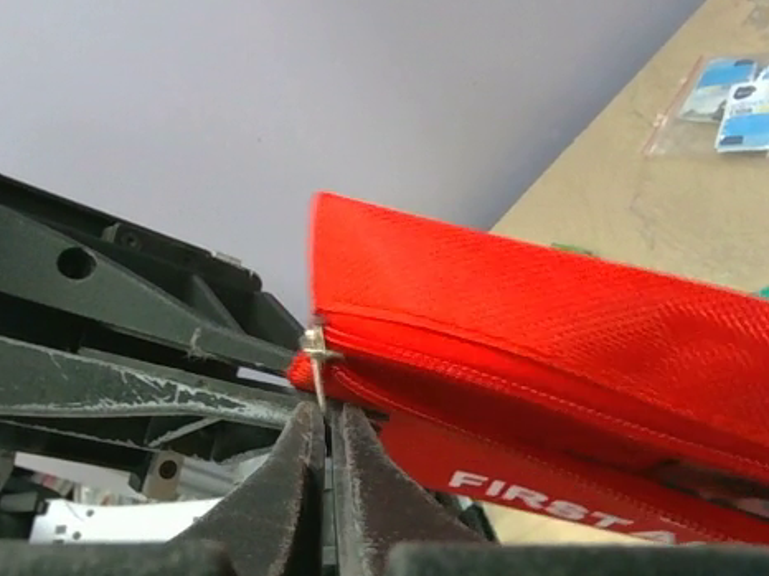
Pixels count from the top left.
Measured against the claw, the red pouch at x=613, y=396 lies right.
